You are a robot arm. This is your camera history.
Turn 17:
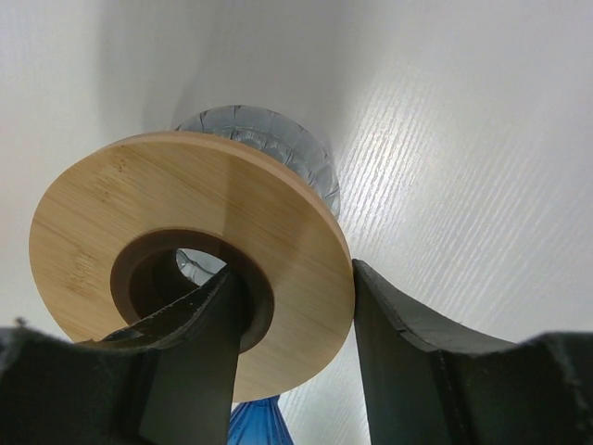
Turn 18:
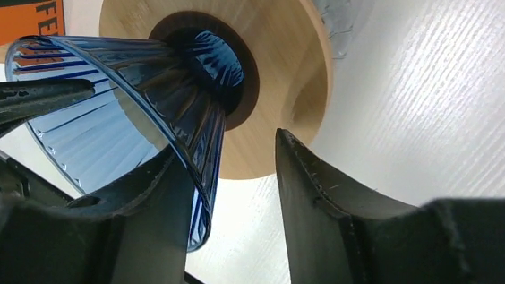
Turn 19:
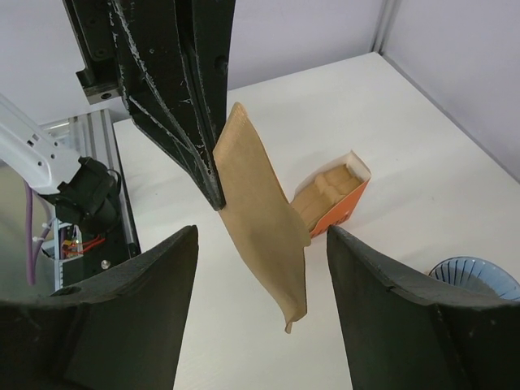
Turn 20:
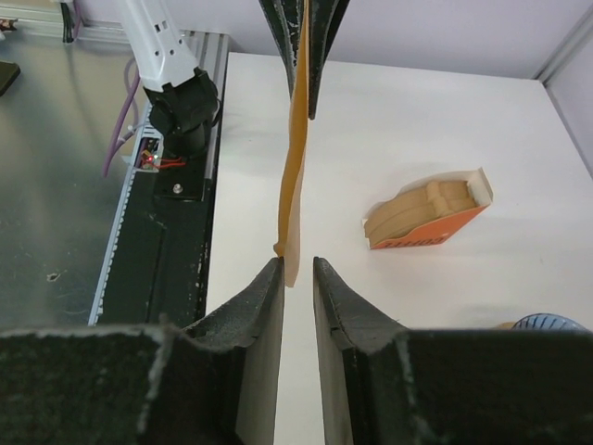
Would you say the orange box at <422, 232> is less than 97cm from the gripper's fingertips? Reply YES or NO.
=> YES
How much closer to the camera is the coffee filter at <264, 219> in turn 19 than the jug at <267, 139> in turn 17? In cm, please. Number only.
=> 6.9
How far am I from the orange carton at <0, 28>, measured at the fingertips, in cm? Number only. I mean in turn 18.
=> 23.7
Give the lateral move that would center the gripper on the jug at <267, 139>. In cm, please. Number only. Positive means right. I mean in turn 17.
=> -1.8
